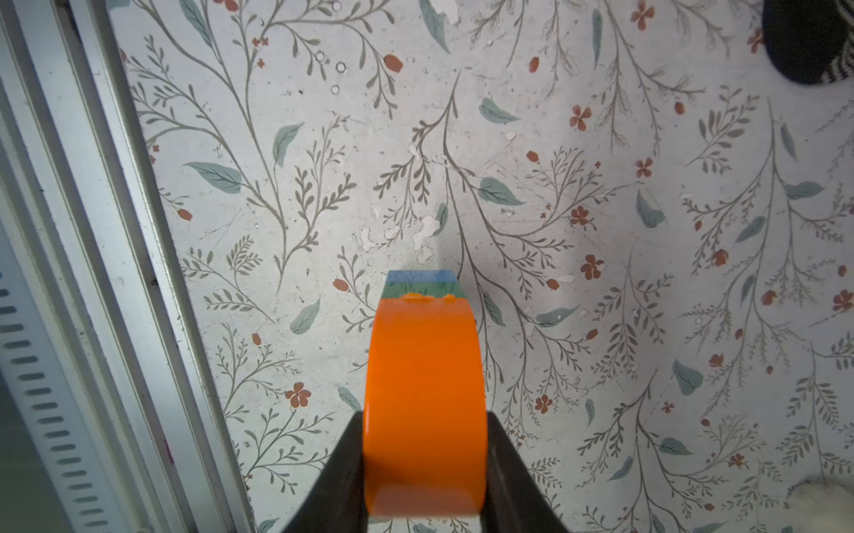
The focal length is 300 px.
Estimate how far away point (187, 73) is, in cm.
17.3
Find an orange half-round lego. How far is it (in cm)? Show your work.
Location: (425, 398)
Opposite edges: (364, 405), (485, 405)
Size in the image = 485 - 364 = 121 px
Real size: about 3.1 cm
Depth = focal length * real size / size in the image = 300 * 3.1 / 121 = 7.7 cm
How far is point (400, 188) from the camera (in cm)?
19.3
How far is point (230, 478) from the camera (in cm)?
23.4
